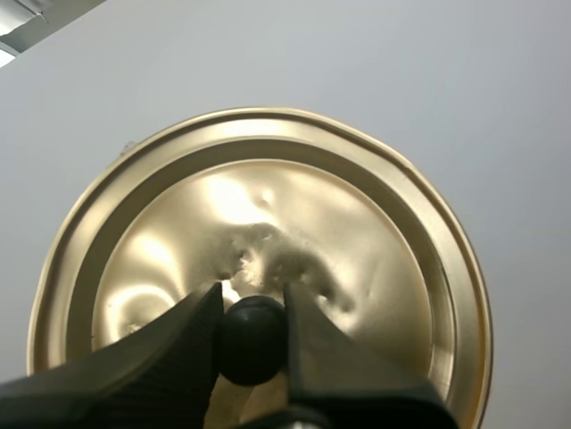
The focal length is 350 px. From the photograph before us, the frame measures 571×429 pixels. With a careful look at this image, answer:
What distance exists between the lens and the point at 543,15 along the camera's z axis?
30.8 cm

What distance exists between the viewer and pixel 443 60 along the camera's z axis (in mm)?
305

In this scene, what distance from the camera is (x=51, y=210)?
0.302 meters

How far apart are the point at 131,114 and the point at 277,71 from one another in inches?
5.48

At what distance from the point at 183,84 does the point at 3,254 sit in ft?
0.708

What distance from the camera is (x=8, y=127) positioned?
1.056ft

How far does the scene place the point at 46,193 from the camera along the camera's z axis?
306 millimetres

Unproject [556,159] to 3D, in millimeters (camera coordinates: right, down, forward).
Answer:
(215, -44, 279)

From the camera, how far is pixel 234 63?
0.320m

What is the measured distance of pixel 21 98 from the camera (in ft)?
1.076

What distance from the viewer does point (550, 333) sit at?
25.4cm

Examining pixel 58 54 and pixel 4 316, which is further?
pixel 58 54

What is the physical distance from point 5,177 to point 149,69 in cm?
16.3

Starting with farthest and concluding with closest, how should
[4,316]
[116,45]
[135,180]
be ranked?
[116,45] > [4,316] > [135,180]

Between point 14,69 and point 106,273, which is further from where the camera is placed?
point 14,69

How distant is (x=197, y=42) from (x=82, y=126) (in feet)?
0.435

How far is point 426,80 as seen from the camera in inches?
11.88

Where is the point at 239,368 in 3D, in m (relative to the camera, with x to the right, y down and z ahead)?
(-0.018, 0.052, 0.117)

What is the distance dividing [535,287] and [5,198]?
0.449m

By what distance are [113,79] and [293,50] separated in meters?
0.171

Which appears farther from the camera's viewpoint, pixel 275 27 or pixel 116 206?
pixel 275 27

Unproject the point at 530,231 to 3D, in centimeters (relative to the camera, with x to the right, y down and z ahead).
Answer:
(18.7, 1.4, 27.0)

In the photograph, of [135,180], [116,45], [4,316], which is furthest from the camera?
[116,45]
